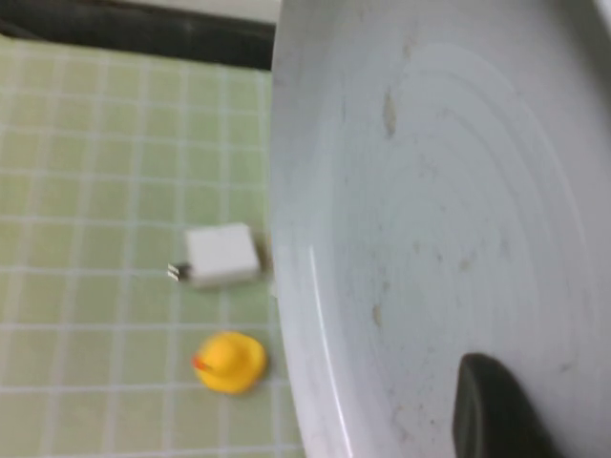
What distance separates point [102, 224] from the camera? Measure in metres. Leave out the unit. 0.484
What distance separates point [262, 343] from the camera? Measure in metres. Leave out the unit. 0.456
What distance separates point [177, 373] from the camera? Measure in metres. Leave out the unit. 0.433
What distance separates point [230, 200] from the camera? Measure in metres. Leave out the unit. 0.518
What distance separates point [260, 400] from the camera? Measure in metres. Leave out the unit. 0.434
What distance separates point [225, 342] from the camera? Measure in metres. Leave out the unit. 0.423
What distance separates point [102, 224] from point [177, 373]? Measure in metres. Leave out the unit. 0.144
